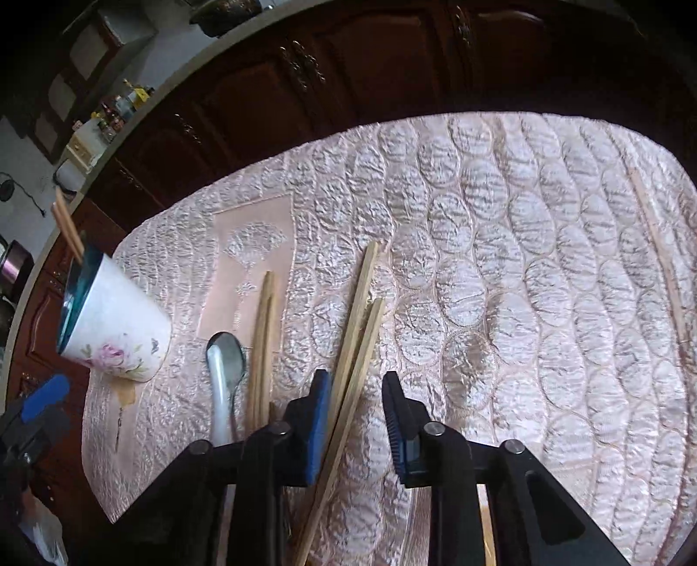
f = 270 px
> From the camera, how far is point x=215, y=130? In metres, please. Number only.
0.620
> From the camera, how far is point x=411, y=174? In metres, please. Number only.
0.169
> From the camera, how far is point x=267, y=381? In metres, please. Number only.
0.167
